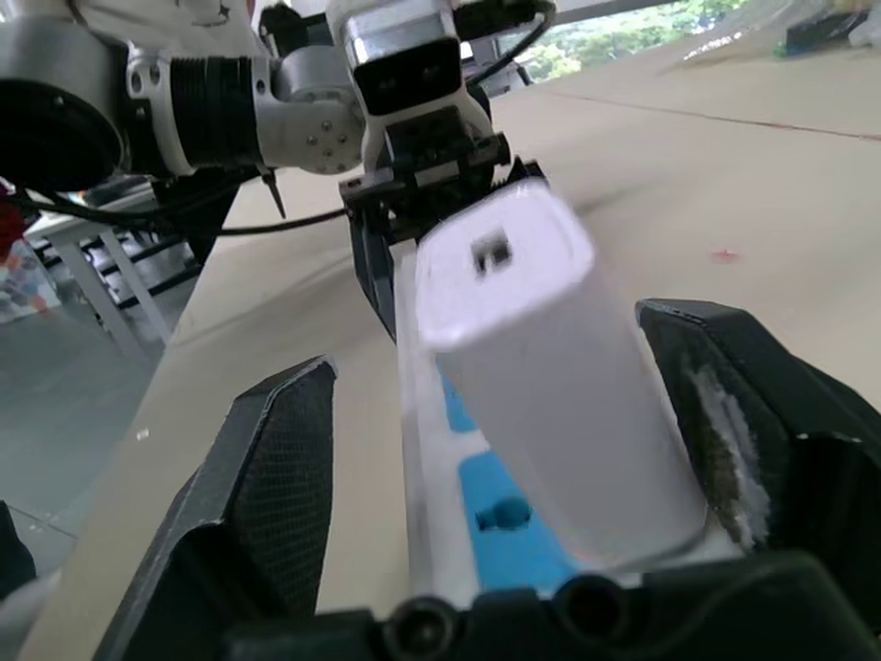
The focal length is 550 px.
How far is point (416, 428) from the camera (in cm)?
11.4
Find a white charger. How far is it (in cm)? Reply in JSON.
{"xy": [521, 320], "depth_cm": 7.5}
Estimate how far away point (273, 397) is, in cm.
7.7
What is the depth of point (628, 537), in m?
0.079
